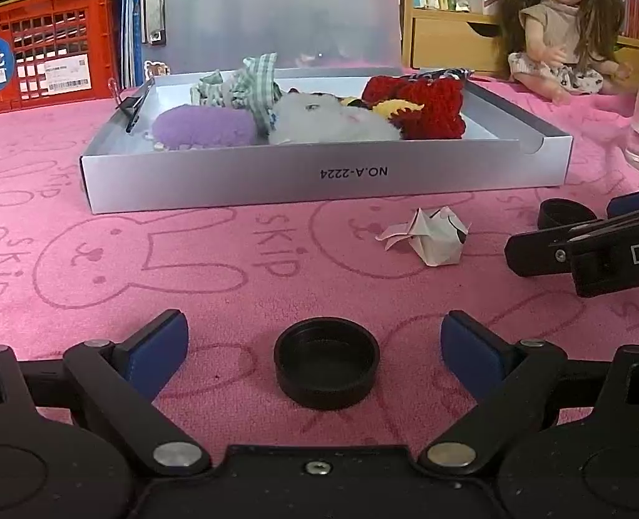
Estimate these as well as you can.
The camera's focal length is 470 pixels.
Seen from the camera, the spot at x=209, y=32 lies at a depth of 19.2 inches.
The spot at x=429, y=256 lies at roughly 7.9 inches from the camera.
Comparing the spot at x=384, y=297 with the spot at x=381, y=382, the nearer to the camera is the spot at x=381, y=382.
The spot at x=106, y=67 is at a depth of 18.7 inches.
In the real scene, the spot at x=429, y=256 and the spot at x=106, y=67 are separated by 18.2 inches, point to point.
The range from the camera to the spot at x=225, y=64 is 20.0 inches.
